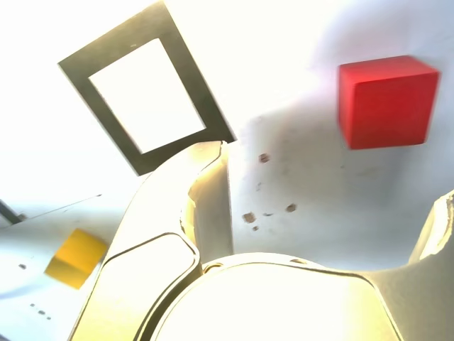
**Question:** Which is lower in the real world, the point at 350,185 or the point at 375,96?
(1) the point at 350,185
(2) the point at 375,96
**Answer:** (1)

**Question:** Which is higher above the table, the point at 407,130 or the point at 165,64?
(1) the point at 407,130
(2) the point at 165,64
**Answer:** (1)

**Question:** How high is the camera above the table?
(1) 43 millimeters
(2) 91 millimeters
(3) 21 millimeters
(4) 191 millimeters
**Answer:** (4)

